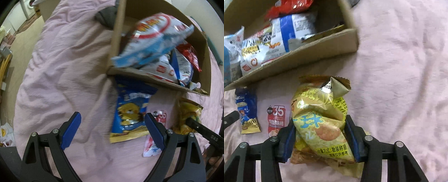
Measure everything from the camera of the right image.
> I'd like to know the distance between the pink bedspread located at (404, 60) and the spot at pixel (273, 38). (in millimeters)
181 mm
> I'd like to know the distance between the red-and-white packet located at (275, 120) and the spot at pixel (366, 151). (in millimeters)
156 mm
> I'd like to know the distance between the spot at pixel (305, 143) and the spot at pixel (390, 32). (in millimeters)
184 mm
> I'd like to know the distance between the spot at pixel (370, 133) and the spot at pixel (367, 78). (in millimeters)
69 mm
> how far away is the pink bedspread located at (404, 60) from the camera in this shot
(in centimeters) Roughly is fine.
13 cm
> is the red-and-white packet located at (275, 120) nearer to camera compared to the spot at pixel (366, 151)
no
